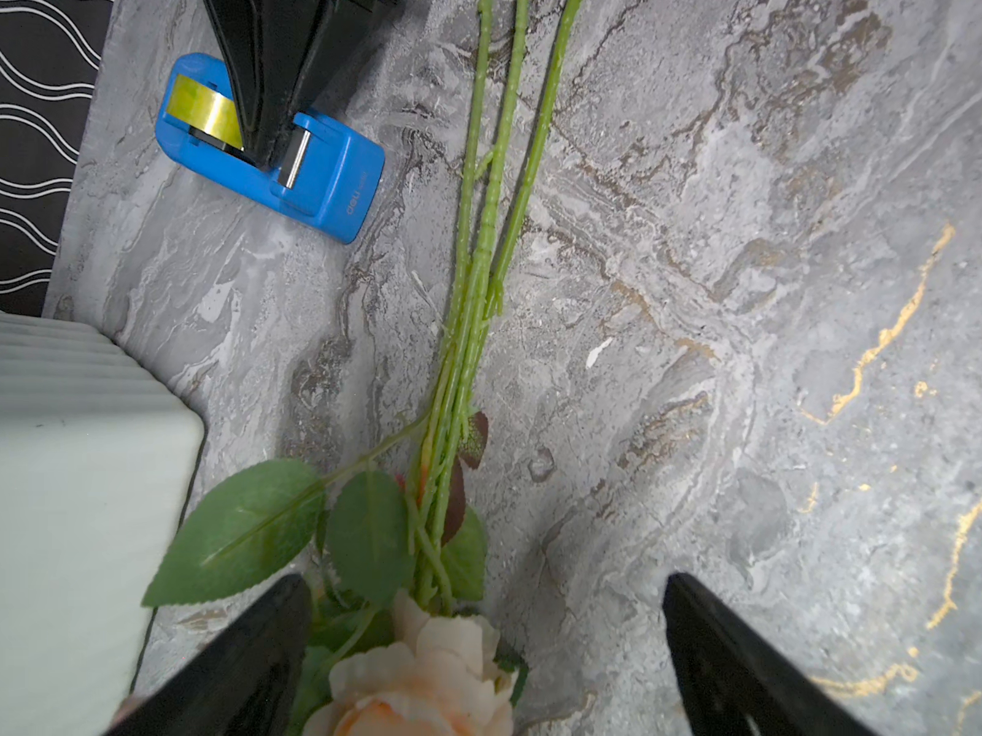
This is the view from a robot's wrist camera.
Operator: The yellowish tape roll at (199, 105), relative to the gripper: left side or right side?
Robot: left
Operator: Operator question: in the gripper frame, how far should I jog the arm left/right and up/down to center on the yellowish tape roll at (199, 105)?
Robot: left: 12.9 cm, up: 9.6 cm
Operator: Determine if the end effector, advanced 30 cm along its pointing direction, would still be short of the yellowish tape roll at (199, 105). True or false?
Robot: false
